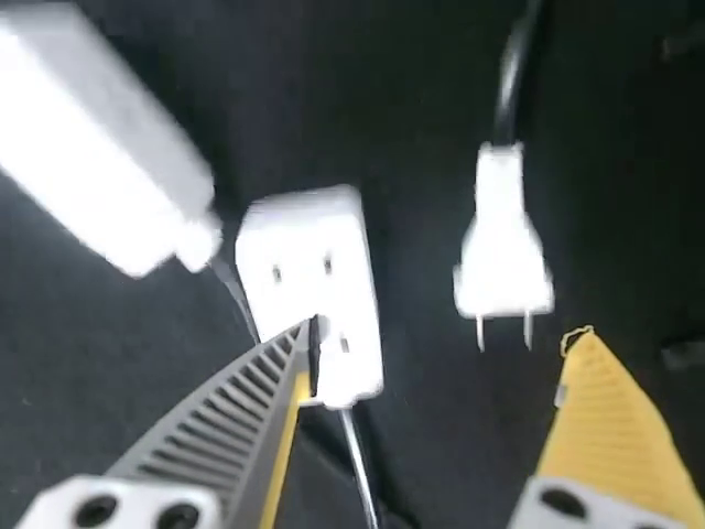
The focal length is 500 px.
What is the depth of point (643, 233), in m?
0.128
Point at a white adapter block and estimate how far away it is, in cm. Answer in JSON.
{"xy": [302, 252], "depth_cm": 11.4}
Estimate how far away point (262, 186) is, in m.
0.126
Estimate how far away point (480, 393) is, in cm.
14.9
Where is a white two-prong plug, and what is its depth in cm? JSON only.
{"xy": [502, 278], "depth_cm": 12.3}
